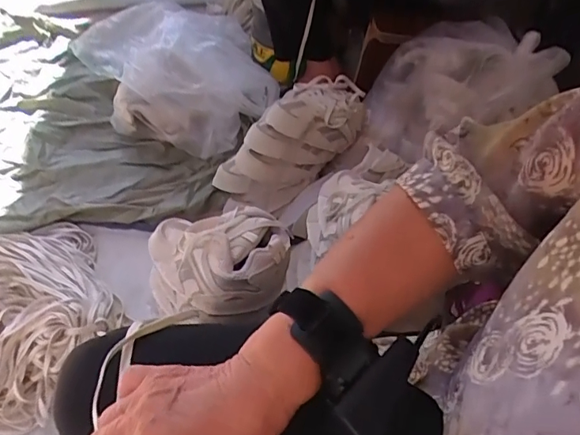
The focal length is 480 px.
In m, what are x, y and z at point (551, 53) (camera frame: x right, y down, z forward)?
(0.493, -0.310, 0.907)

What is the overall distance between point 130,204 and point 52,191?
170 millimetres

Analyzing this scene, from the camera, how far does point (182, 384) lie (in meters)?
0.290

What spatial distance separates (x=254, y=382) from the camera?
274 millimetres

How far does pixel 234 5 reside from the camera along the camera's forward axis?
139.0 centimetres

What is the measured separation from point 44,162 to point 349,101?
68.9 centimetres

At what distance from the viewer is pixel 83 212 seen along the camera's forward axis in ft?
3.223

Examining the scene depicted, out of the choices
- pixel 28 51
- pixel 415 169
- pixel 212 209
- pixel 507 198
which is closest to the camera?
pixel 507 198

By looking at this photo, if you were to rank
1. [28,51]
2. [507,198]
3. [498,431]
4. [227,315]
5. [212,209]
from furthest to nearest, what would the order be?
1. [28,51]
2. [212,209]
3. [227,315]
4. [507,198]
5. [498,431]

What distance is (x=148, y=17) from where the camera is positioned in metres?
1.246

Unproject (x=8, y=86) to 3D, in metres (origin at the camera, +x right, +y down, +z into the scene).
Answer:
(-0.711, -0.330, 1.211)

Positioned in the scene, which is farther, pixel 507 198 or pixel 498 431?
pixel 507 198

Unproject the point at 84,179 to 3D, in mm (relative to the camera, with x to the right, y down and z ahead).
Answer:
(-440, -82, 1029)

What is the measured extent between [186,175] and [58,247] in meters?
0.311

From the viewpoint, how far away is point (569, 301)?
0.218m

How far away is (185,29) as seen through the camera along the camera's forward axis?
44.24 inches

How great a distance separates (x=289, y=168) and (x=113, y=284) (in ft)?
1.282

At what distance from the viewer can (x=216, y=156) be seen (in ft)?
3.624

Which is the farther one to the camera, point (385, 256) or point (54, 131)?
point (54, 131)

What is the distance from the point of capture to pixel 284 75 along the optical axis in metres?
1.296

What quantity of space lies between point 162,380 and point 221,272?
257mm

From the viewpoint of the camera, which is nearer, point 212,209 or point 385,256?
point 385,256

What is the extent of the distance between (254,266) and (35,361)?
42.8 centimetres
